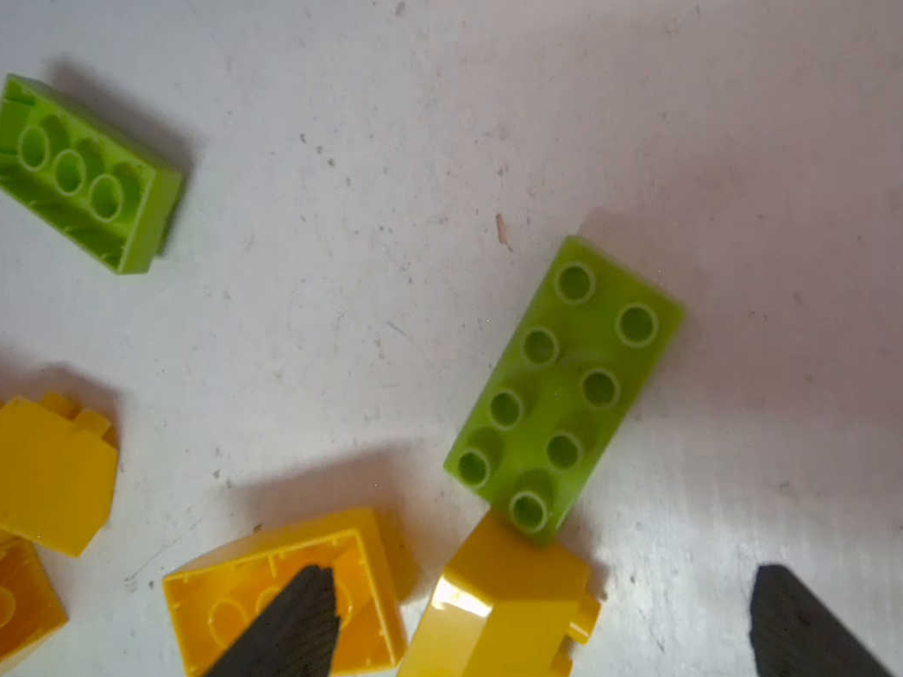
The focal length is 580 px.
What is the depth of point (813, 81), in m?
0.127
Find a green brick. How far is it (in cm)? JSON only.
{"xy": [599, 324], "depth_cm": 13.2}
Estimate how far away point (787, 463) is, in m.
0.131
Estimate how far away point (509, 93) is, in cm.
14.6
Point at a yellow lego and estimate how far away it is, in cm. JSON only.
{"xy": [508, 601], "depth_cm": 12.0}
